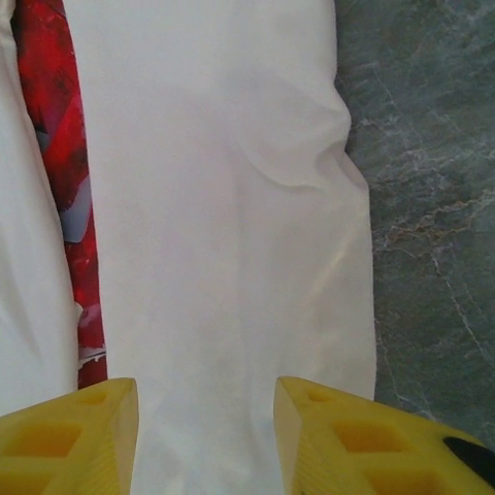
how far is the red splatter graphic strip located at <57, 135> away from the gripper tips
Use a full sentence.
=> Measured at the fingertips, my distance to the red splatter graphic strip located at <57, 135> is 0.128 m.
